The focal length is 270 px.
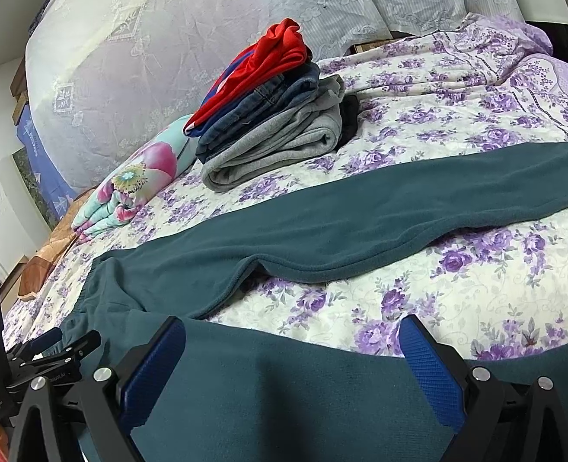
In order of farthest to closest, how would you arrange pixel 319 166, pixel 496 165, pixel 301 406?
pixel 319 166
pixel 496 165
pixel 301 406

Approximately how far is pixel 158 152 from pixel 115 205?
0.172 m

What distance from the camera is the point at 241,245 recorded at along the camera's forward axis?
0.236m

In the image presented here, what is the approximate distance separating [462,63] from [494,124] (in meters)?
0.259

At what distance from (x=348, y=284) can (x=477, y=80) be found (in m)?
0.501

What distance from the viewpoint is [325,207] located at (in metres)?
0.247

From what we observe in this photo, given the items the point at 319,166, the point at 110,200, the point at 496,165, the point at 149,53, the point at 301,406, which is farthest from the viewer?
the point at 149,53

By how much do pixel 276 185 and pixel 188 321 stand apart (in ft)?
0.684

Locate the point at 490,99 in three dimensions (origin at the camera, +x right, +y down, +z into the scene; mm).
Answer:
(341, -225, 302)

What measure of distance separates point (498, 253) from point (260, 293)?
172 mm

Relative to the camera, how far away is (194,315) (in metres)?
0.198

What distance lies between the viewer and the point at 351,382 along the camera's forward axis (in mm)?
113

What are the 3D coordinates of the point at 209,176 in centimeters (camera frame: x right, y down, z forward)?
(-12.5, -9.1, 42.6)

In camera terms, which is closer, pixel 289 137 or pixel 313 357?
pixel 313 357

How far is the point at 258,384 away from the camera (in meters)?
0.129

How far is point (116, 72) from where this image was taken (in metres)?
0.700

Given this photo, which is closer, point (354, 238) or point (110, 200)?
point (354, 238)

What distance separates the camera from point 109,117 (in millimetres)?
815

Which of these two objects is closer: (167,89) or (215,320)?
(215,320)

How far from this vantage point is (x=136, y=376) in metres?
0.065

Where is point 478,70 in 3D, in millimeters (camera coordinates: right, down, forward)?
(383, -328, 351)

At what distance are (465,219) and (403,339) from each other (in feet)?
0.323

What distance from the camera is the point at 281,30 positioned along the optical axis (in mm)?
309
